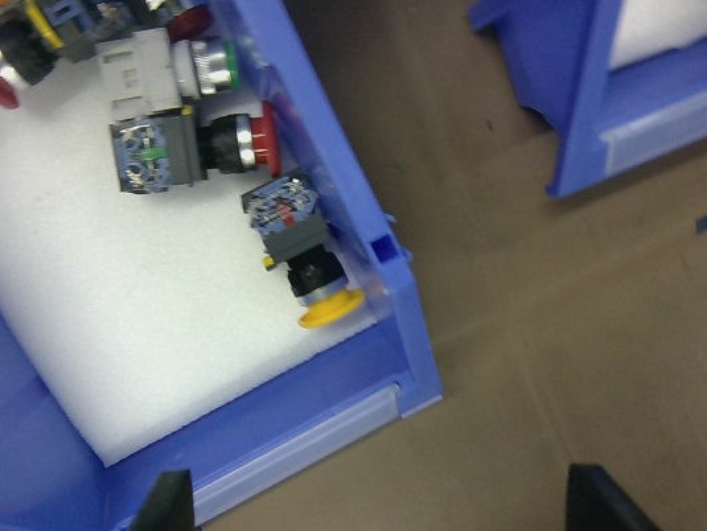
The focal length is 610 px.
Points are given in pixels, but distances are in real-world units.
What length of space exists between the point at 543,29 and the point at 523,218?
0.116m

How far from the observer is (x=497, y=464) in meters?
0.407

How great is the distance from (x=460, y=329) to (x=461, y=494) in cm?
11.2

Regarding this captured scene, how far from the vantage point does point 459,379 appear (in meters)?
0.394

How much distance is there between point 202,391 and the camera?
36.1cm

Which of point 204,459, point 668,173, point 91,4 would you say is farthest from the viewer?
point 668,173

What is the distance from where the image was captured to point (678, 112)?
32.4 centimetres

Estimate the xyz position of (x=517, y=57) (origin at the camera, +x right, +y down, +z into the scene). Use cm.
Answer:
(9.3, -11.9, 35.0)

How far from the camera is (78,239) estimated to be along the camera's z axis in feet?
1.087

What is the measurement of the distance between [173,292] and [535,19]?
24.4cm

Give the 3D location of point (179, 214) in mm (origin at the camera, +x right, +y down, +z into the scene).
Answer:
(-98, -28, 339)

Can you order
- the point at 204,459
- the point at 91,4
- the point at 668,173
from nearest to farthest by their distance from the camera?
1. the point at 91,4
2. the point at 204,459
3. the point at 668,173

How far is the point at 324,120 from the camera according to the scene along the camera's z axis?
21.4 cm

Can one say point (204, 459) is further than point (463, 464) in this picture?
No

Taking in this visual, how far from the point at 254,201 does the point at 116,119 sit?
77 millimetres

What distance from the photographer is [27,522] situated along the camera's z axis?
262 mm

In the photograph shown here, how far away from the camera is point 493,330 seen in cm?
39.2

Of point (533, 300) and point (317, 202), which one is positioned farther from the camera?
point (533, 300)

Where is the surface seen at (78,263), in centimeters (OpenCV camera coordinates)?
(-15.2, -0.1, 33.4)

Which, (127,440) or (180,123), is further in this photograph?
(127,440)

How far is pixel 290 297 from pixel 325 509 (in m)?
0.144

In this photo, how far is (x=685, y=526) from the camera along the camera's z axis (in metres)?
0.434

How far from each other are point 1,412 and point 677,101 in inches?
14.73
